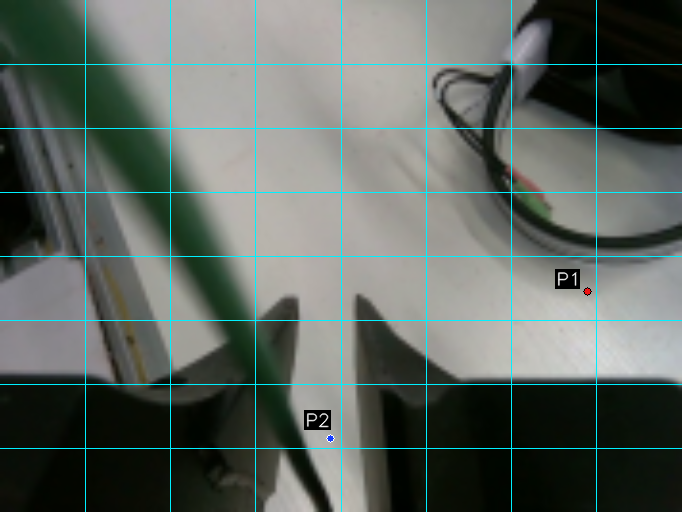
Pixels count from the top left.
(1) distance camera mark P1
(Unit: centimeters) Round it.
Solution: The depth of mark P1 is 25 cm.
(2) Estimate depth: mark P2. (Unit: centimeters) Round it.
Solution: The estimated depth of mark P2 from the camera is 24 cm.
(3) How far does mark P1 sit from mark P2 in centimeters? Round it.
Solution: The segment joining mark P2 and mark P1 has a length of 18 cm.
